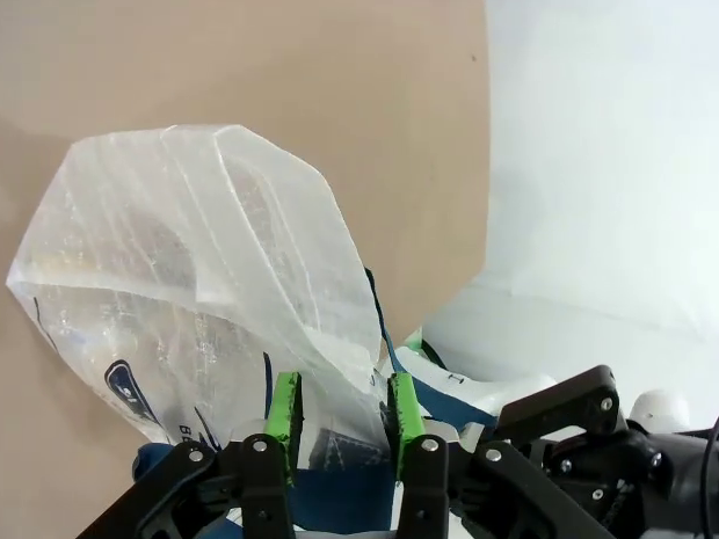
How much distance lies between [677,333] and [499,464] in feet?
4.735

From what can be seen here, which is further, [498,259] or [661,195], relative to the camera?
[498,259]

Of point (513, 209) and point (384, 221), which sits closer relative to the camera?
point (384, 221)

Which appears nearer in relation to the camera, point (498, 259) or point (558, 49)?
point (558, 49)

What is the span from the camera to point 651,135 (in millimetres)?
893

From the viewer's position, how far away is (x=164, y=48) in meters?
0.293

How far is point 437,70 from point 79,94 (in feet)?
1.673

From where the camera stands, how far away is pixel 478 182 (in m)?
0.810

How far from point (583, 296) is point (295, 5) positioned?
124.3 centimetres

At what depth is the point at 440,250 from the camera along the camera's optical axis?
2.403ft

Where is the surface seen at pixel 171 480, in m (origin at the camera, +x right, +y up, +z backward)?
(-0.045, -0.050, -0.084)

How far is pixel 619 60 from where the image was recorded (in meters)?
0.858

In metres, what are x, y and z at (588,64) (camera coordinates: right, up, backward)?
(0.614, 0.563, -0.922)

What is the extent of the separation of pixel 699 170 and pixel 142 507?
4.166ft

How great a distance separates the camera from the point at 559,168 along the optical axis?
1.106 m

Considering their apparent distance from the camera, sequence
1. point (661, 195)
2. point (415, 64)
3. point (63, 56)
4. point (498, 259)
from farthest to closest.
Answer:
1. point (498, 259)
2. point (661, 195)
3. point (415, 64)
4. point (63, 56)

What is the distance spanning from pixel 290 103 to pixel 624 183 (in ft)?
3.330

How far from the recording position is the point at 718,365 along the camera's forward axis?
99.1 centimetres

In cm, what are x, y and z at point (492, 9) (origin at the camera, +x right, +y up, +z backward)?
(38.8, 77.4, -103.5)

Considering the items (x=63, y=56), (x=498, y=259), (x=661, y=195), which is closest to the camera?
(x=63, y=56)

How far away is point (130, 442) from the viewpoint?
0.344m

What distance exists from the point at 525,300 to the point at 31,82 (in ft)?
4.773

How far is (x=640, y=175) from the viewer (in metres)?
0.963
